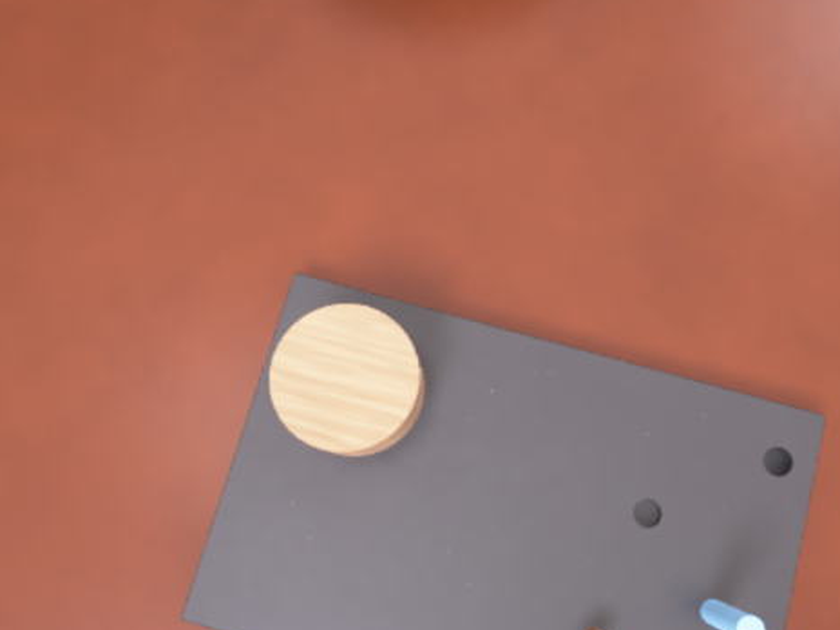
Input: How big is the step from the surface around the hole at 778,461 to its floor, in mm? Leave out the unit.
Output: 7
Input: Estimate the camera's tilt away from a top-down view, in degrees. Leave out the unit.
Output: 14
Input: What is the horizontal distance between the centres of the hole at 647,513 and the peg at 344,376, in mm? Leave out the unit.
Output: 118
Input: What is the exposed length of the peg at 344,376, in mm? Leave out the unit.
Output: 29
